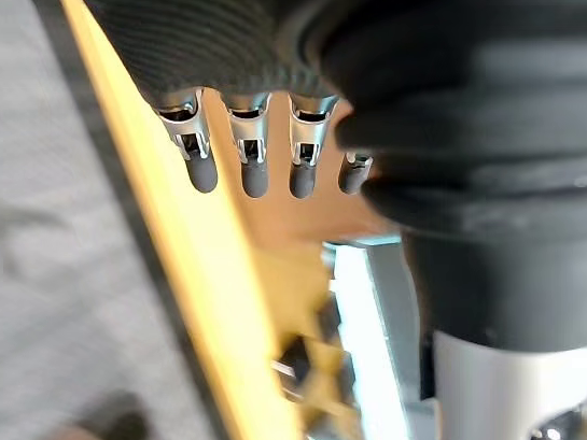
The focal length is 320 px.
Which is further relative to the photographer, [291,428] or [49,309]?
[291,428]

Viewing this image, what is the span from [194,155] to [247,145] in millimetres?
26

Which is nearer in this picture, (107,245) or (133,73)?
(133,73)

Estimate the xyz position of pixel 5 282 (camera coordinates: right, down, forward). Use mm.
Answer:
(-454, 99, 499)

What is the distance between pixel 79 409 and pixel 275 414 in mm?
377

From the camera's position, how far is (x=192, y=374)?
78.4cm

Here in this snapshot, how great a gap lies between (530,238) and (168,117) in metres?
0.13

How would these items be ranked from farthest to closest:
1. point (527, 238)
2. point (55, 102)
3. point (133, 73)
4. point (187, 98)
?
point (55, 102) > point (187, 98) > point (133, 73) > point (527, 238)

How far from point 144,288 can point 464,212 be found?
0.76m

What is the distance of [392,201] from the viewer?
56mm

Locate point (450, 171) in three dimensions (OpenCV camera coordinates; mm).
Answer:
(22, -7, 47)

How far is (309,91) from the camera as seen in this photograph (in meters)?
0.09

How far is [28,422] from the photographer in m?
0.50

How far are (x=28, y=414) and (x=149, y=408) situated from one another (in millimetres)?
232

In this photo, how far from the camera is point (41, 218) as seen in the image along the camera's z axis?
552mm

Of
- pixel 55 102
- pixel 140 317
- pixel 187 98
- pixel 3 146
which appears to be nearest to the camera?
pixel 187 98

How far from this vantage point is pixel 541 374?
46mm

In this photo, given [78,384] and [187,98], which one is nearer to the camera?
[187,98]

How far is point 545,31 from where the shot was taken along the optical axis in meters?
0.04

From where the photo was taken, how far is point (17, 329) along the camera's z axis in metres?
0.51

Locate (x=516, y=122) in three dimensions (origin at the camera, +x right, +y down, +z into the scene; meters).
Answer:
(0.027, -0.012, 0.040)

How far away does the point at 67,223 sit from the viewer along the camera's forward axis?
584mm

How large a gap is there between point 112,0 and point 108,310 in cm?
69.2
